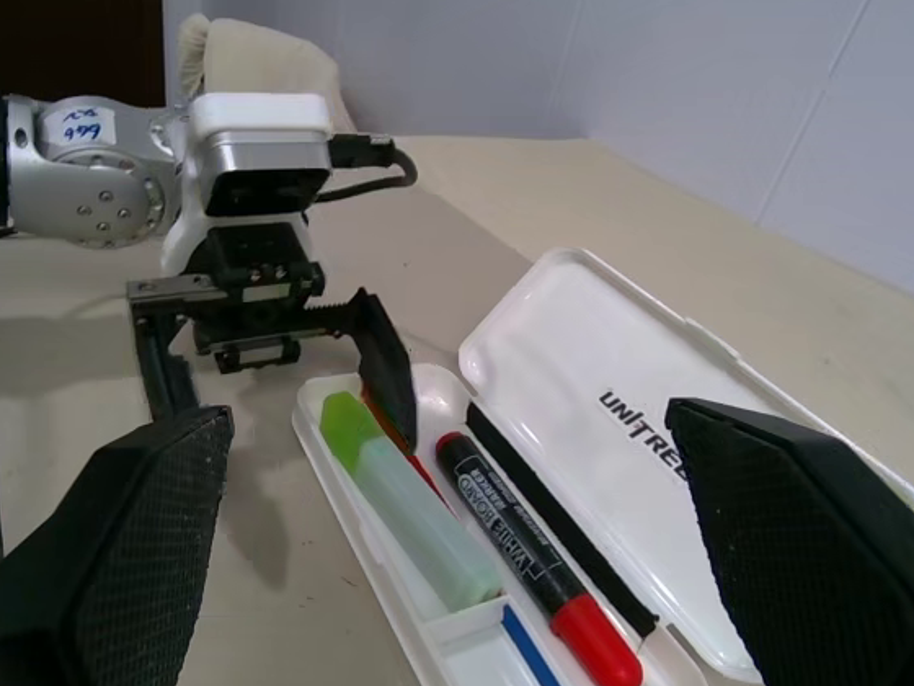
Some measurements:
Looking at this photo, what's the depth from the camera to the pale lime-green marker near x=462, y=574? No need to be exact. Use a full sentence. The range from the camera to the pale lime-green marker near x=462, y=574 is 0.26 meters.
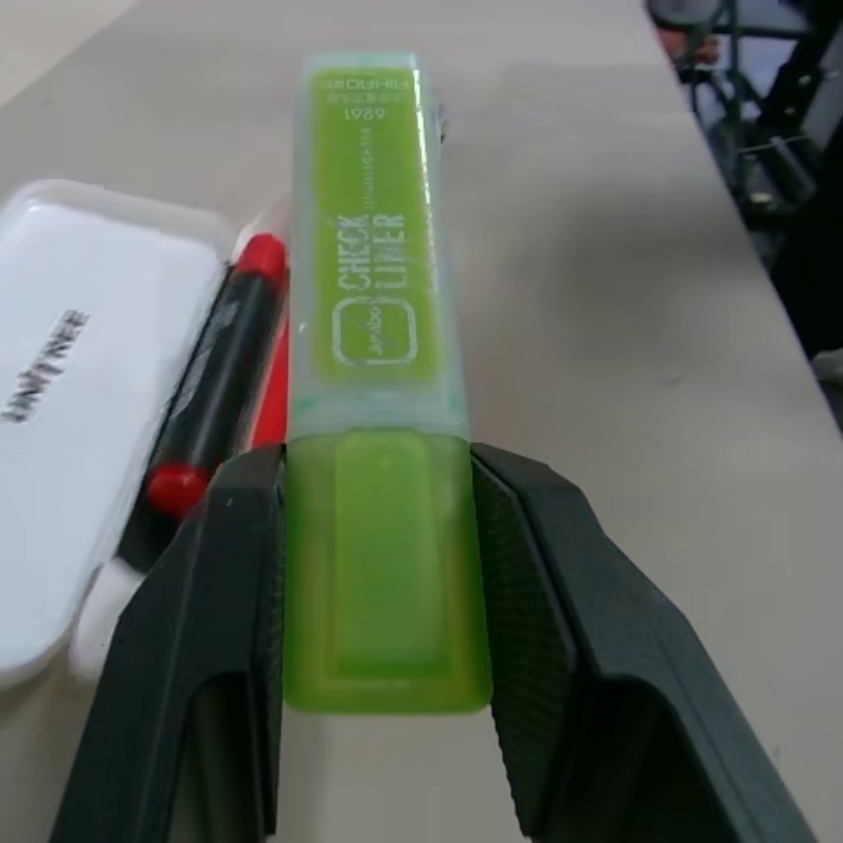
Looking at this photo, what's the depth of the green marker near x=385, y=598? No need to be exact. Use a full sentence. The range from the camera to the green marker near x=385, y=598 is 0.08 meters.
